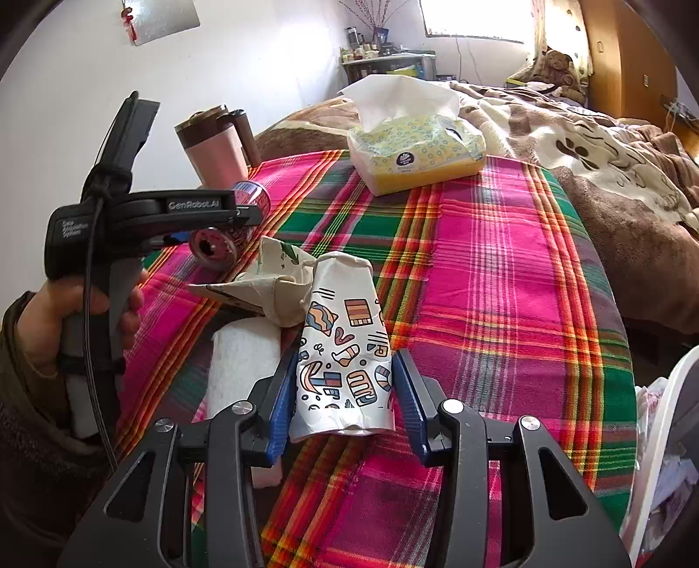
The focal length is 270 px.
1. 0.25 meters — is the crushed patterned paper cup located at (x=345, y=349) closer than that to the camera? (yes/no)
Yes.
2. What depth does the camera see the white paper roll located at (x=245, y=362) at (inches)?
The white paper roll located at (x=245, y=362) sits about 5.3 inches away.
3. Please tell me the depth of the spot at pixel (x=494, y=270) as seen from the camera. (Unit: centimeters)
It's roughly 16.4 centimeters from the lens.
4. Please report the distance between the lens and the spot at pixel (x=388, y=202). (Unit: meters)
Roughly 0.243 meters.
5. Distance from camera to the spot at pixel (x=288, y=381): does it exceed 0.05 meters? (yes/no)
Yes.
